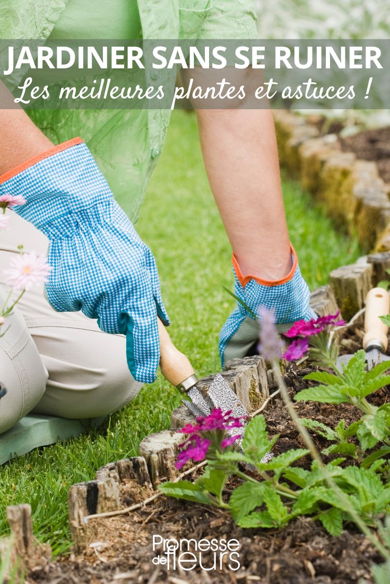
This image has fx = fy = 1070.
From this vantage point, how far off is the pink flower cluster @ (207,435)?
around 92.4 centimetres

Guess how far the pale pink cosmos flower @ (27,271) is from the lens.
around 87.7 centimetres

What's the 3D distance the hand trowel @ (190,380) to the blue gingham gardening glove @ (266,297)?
around 20.2 centimetres

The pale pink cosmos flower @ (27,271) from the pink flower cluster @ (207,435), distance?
around 21.1 centimetres

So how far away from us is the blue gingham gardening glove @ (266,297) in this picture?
around 125.9 centimetres

